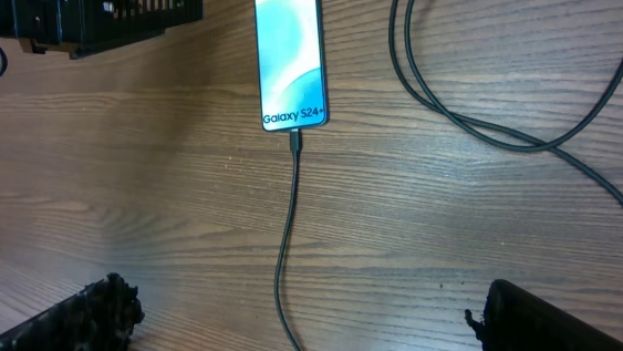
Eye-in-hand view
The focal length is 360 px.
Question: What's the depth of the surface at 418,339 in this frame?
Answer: 13.1 in.

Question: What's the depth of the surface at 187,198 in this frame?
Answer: 17.5 in.

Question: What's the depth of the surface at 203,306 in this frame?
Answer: 17.3 in.

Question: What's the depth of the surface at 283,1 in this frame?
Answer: 14.6 in.

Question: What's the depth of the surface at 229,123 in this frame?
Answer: 16.3 in.

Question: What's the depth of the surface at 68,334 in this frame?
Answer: 2.8 in.

